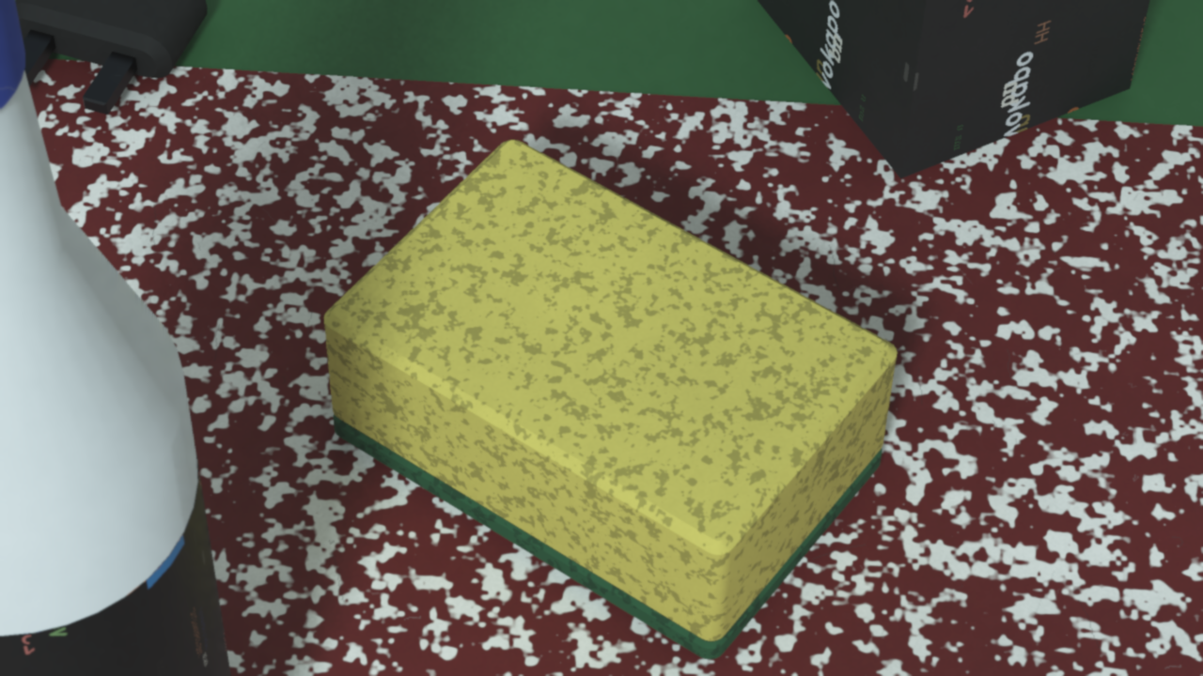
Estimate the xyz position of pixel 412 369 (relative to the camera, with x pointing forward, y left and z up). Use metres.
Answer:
(0.591, 0.039, -0.007)

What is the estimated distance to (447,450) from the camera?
60.2cm

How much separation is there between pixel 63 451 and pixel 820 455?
0.641 feet

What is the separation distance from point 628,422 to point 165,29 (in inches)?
7.14

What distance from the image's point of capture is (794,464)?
22.70 inches

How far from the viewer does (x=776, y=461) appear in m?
0.576

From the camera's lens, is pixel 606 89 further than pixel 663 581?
Yes

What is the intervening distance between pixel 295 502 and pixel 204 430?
0.029 m

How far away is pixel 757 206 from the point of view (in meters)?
0.675

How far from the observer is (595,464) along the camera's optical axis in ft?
1.885

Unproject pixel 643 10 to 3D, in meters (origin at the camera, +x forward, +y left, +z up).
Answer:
(0.718, -0.011, 0.083)

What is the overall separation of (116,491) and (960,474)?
0.780 feet

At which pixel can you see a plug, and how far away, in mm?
[109, 38], 690 mm

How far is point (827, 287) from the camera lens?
0.660 metres

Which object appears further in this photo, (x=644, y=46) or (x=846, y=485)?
(x=644, y=46)

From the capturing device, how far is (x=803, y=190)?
2.228ft

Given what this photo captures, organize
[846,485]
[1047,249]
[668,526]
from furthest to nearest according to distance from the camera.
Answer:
[1047,249] > [846,485] > [668,526]

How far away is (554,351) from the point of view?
0.593m
